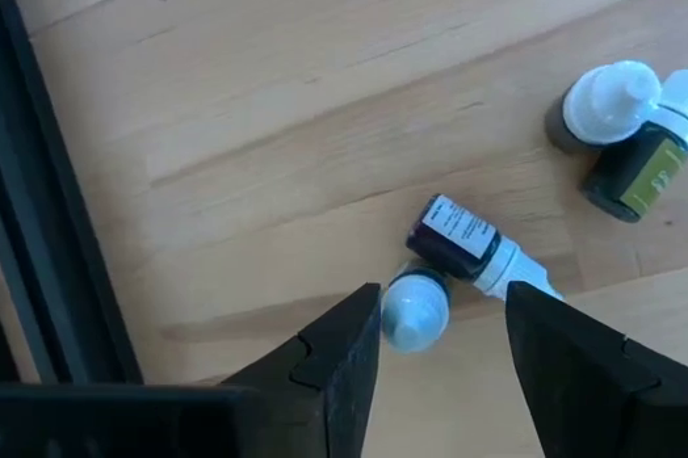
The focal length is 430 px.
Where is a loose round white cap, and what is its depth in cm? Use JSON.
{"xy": [415, 309], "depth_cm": 10.9}
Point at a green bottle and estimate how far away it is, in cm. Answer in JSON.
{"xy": [651, 163], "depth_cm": 11.0}
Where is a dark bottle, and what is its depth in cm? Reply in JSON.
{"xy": [457, 242], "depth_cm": 11.9}
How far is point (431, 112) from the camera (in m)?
0.134
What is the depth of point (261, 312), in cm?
15.0
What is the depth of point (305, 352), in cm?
6.7
